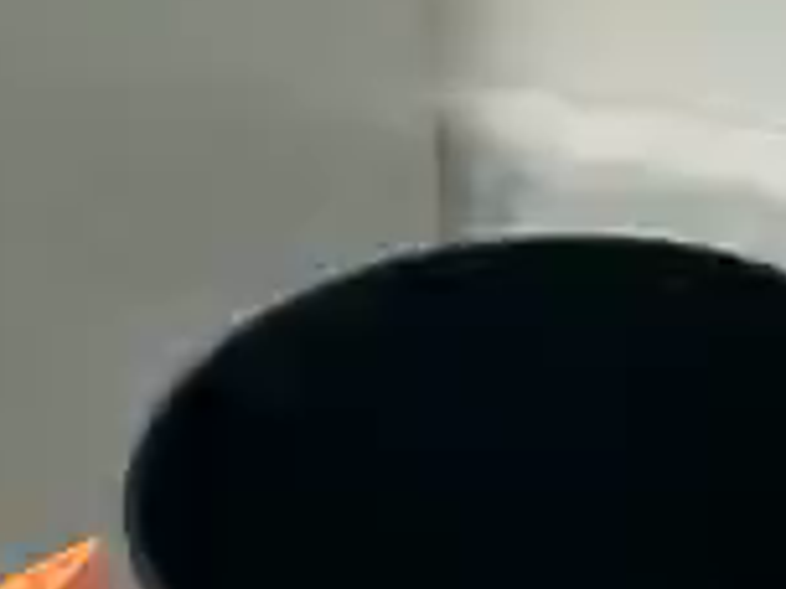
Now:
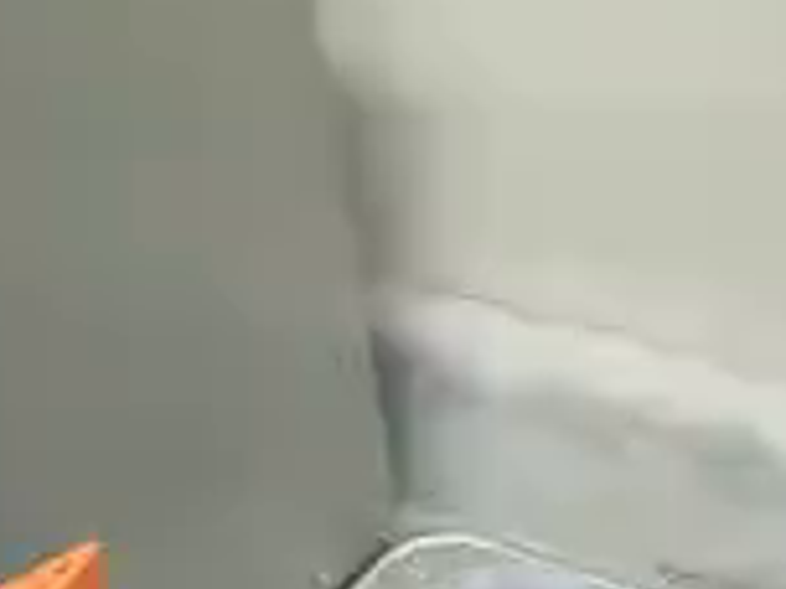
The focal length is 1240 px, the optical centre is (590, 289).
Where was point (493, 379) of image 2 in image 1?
[571, 168]
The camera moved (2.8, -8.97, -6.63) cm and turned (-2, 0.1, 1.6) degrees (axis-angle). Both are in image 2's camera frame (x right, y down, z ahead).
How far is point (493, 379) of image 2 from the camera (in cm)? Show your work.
In image 1: (571, 168)
Lens distortion: small
Without the rotation = (571, 168) rotated by (2, -0.1, -1.6) degrees = (565, 125)
Shift in y = 125 - 379 = -254 px
Pixels from centre = 125 - 289 = -164 px
Depth = (focal length · move down - pixels from centre · move ahead) / shift = (1240 · (-8.97) - (-164) · (-6.63)) / (-254) = (-11122.8 - 1087.32) / (-254) = -12210.12 / (-254) = 48.1 cm
